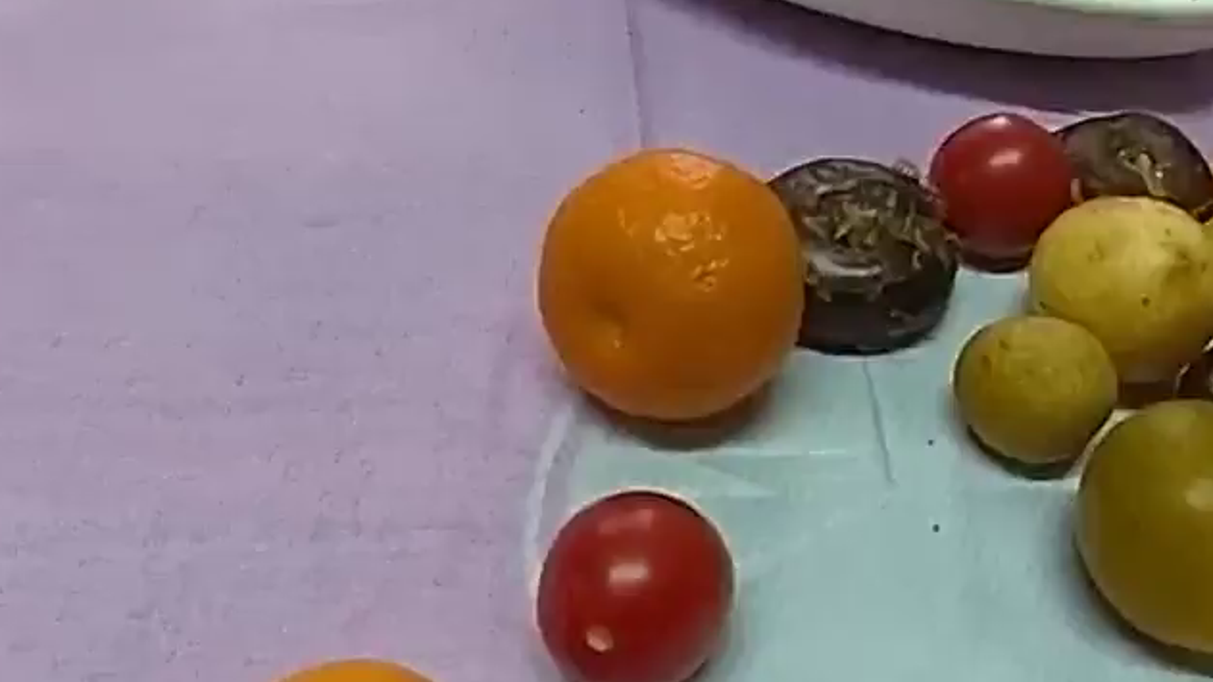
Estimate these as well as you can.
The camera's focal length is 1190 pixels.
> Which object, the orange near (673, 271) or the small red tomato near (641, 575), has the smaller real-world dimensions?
small red tomato
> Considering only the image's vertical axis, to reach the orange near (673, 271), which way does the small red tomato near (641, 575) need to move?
up
